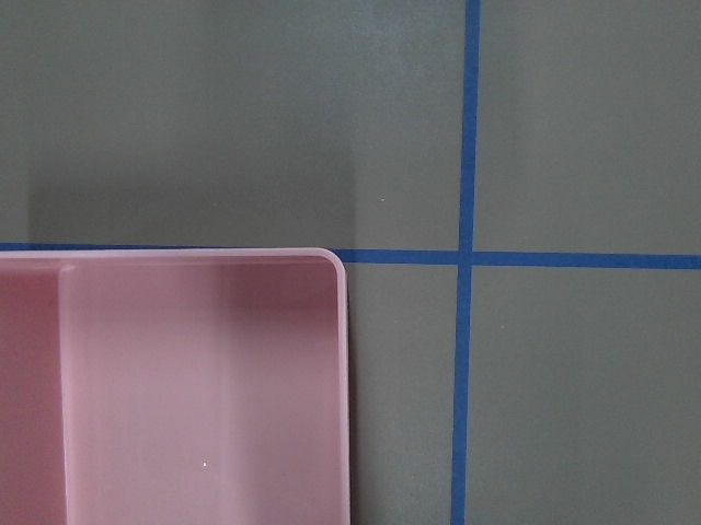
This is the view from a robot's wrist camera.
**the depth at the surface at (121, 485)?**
15.4 inches.

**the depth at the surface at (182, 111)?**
15.0 inches.

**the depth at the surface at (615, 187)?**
14.0 inches.

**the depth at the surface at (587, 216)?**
14.1 inches.

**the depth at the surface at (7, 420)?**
13.5 inches.

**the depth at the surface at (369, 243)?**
14.7 inches.

